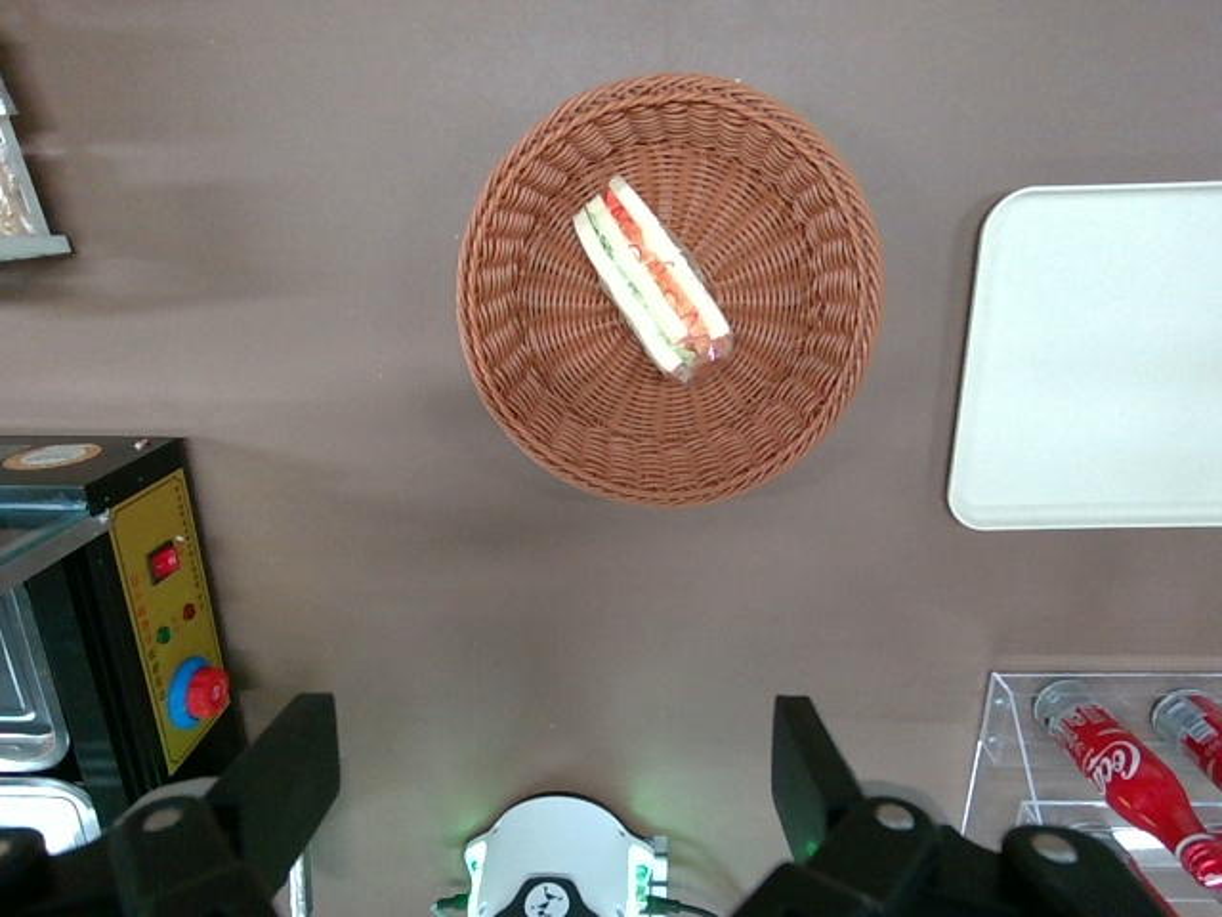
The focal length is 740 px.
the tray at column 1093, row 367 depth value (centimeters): 57.0
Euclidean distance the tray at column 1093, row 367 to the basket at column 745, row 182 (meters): 0.308
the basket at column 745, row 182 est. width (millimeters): 289
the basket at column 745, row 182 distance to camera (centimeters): 52.2
